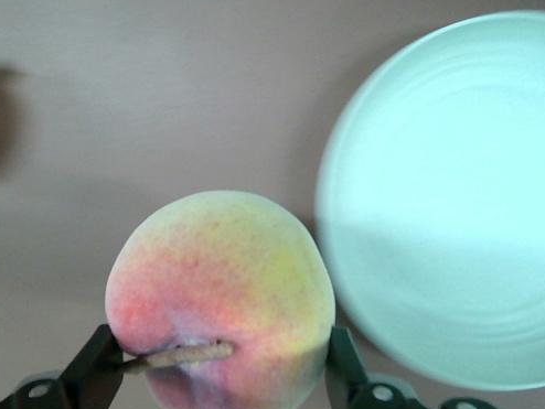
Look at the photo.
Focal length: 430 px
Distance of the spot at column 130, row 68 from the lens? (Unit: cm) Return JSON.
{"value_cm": 27.4}
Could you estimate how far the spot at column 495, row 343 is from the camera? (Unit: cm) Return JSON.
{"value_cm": 28.5}
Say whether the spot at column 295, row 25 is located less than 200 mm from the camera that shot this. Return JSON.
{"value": false}
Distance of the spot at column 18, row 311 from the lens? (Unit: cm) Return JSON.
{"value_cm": 28.7}
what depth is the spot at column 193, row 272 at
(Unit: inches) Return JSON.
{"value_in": 5.1}
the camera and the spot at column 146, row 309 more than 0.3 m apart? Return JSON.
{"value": false}
